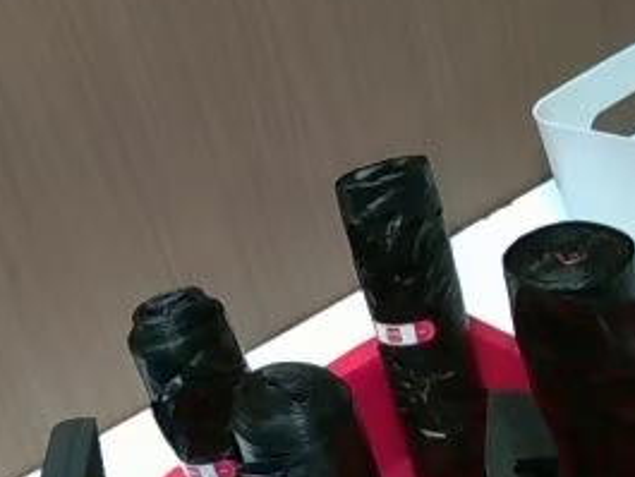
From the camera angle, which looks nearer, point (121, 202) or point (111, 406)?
point (121, 202)

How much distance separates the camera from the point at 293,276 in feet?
2.162

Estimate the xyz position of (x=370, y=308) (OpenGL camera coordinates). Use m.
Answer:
(0.024, -0.032, -0.455)

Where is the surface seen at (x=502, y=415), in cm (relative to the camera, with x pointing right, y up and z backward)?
(3.4, -3.3, -18.4)

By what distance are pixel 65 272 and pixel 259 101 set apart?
0.533ft

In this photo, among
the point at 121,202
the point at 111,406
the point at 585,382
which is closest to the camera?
the point at 585,382

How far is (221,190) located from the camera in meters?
0.611

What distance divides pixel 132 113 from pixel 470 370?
250 mm

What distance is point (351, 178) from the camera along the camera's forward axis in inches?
17.70

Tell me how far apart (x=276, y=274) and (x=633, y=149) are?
250 millimetres

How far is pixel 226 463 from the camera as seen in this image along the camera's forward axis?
1.317 ft

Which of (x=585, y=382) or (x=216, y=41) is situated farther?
(x=216, y=41)

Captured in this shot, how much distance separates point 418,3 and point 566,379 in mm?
371

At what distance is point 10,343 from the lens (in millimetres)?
568

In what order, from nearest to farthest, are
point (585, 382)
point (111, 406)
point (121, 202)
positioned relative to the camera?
point (585, 382) < point (121, 202) < point (111, 406)

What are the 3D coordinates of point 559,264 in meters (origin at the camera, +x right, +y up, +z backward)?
(0.084, -0.008, -0.338)

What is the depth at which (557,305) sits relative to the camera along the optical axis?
330 mm

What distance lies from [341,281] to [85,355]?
188 mm

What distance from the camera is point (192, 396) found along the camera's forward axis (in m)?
0.383

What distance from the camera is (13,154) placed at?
53.5 cm

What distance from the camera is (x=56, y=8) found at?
523 millimetres

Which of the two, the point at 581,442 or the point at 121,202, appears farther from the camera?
the point at 121,202

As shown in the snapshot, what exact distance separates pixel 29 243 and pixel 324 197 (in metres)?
0.203
